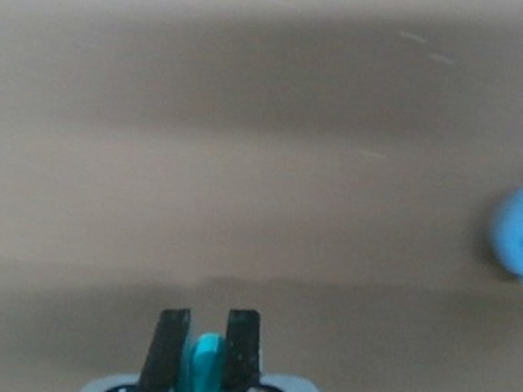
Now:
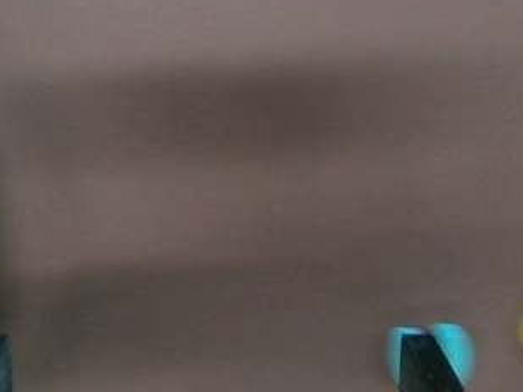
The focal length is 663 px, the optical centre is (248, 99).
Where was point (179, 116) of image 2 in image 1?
out of view
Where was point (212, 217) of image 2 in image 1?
out of view
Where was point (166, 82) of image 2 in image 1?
out of view
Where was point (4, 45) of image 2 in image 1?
out of view
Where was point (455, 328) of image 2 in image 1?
out of view
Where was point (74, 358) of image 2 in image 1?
out of view
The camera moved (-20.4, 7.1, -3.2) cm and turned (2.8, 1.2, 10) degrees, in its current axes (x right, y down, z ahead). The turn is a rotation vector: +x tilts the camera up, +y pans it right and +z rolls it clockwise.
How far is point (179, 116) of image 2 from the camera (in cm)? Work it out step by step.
Same point in image 1: out of view, so can't triangulate
Depth ≈ 21.2 cm
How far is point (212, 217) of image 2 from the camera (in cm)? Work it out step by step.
Same point in image 1: out of view, so can't triangulate
Depth ≈ 21.8 cm
